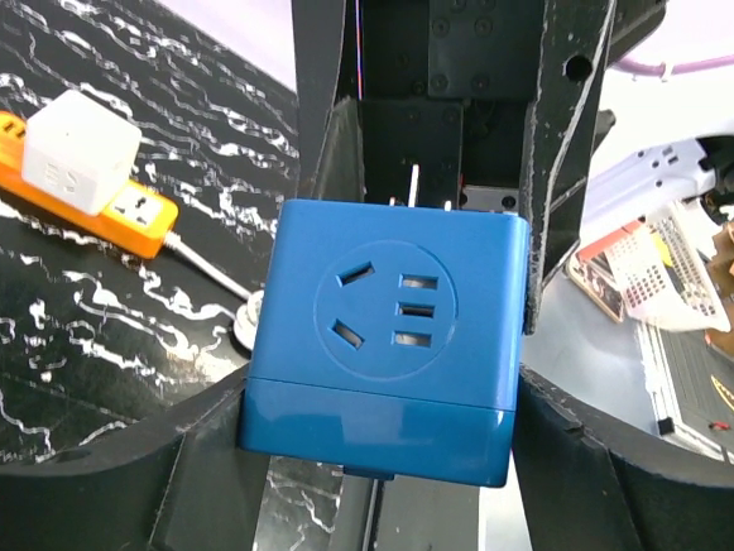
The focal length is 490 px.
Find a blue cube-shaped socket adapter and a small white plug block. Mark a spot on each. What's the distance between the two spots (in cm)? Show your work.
Blue cube-shaped socket adapter: at (385, 365), depth ≈ 10.7 cm
Small white plug block: at (82, 148), depth ≈ 36.7 cm
Difference across the image ≈ 27.1 cm
Depth difference = 36.7 - 10.7 = 26.0 cm
Total distance = sqrt(difference across the image^2 + depth difference^2) = sqrt(27.1^2 + 26.0^2) = 37.6 cm
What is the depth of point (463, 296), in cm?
10.9
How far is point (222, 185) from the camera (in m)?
0.55
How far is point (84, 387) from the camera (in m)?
0.38
